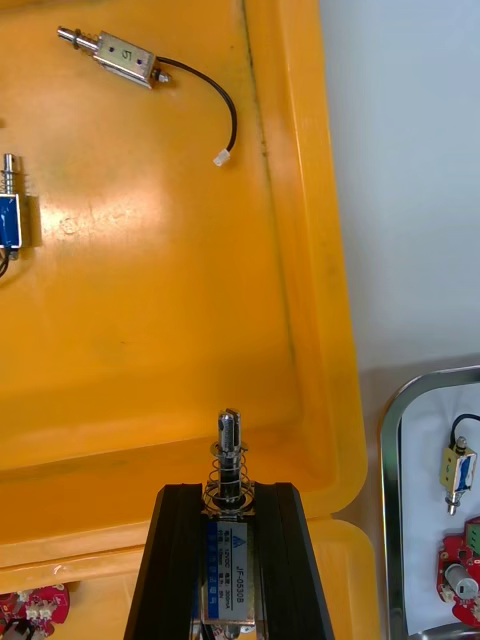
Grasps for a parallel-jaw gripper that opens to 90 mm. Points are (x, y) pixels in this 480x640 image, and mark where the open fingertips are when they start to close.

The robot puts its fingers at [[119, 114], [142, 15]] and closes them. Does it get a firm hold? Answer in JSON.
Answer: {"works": true}

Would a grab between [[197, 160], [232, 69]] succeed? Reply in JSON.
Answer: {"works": false, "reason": "slips"}

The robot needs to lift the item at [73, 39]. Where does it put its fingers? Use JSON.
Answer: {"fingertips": [[137, 102], [173, 42]]}

